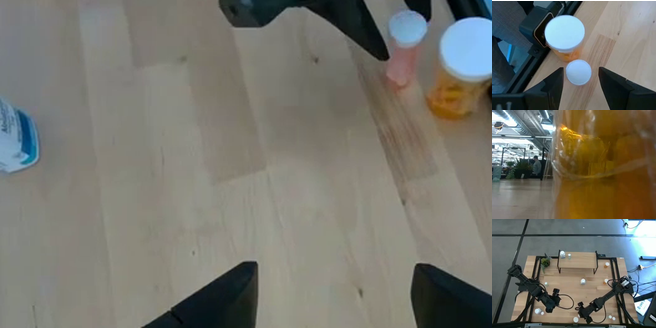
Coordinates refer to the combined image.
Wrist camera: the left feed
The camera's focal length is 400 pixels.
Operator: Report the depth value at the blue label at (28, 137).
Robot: Roughly 13.5 inches
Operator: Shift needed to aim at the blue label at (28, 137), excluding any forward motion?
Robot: Left 9.6 inches, then up 0.0 inches
